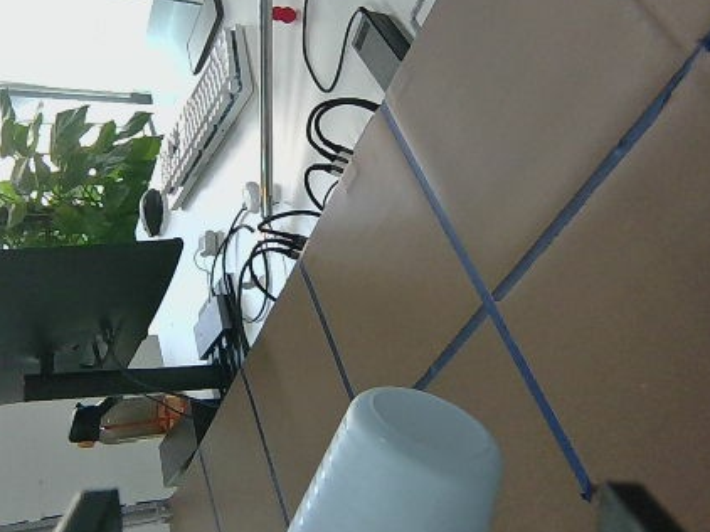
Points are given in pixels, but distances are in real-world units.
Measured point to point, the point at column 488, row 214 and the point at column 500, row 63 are 0.118 meters apart.
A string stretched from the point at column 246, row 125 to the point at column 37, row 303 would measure 0.419 meters.
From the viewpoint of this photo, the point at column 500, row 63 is 0.605 meters away.
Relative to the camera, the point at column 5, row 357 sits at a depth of 1.172 meters.
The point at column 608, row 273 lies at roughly 0.528 meters from the camera.
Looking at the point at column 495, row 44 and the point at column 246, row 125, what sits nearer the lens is the point at column 495, row 44.
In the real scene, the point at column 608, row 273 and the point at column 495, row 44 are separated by 0.203 meters, point to point.
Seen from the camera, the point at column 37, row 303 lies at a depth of 1.076 meters.
